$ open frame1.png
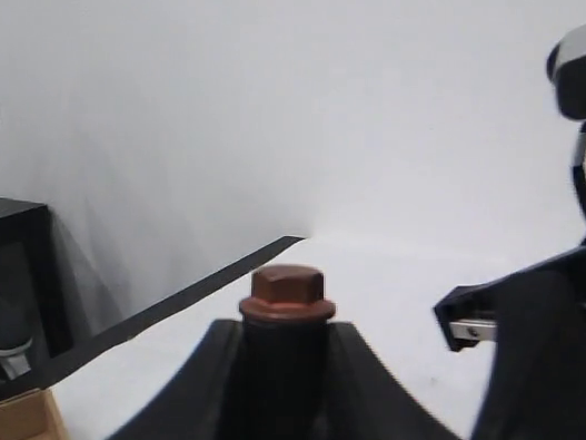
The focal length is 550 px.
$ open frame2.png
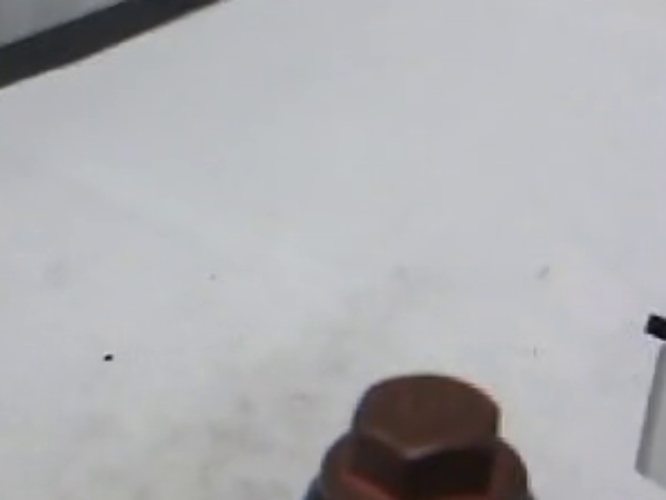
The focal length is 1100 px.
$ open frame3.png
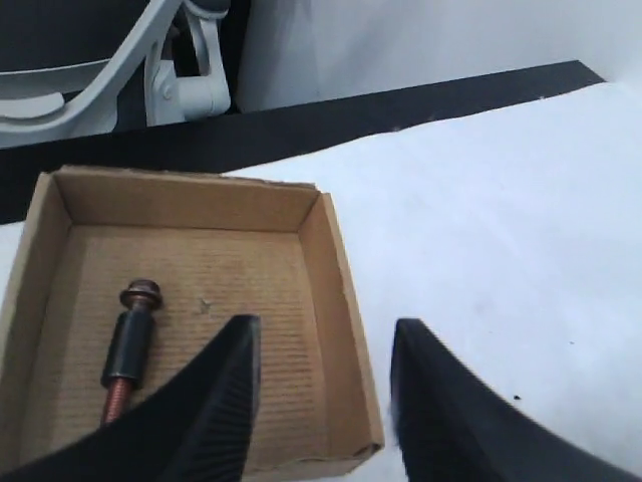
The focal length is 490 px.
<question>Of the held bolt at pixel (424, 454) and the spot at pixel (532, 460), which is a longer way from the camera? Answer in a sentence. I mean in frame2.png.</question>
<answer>The spot at pixel (532, 460) is the farther one.</answer>
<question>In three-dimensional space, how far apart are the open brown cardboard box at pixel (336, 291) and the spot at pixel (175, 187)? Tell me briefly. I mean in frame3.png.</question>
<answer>approx 0.110 metres</answer>
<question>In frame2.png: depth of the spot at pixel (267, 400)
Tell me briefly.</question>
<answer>0.451 metres, roughly.</answer>
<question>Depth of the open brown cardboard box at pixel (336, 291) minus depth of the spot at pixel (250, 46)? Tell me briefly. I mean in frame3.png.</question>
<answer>Something like -1.101 metres.</answer>
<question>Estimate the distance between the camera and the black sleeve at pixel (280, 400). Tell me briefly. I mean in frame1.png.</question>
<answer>0.107 metres or so.</answer>
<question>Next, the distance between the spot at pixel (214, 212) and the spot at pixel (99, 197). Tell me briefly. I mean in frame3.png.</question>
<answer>Approximately 0.063 metres.</answer>
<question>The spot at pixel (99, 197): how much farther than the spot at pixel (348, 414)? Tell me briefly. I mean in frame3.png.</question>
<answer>0.043 metres.</answer>
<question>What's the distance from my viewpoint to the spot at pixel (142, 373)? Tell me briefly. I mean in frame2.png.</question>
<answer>About 0.463 metres from the camera.</answer>
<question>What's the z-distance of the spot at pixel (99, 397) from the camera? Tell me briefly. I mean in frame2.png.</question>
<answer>Looks like 0.450 metres.</answer>
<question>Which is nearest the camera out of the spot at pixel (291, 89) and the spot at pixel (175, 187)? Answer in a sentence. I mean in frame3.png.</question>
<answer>Pretty sure it's the spot at pixel (175, 187).</answer>
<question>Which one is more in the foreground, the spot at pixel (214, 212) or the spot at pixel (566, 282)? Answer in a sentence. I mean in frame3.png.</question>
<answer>That's the spot at pixel (214, 212).</answer>
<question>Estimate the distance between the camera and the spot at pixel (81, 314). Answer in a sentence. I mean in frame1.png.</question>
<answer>The camera is 1.495 metres from the spot at pixel (81, 314).</answer>
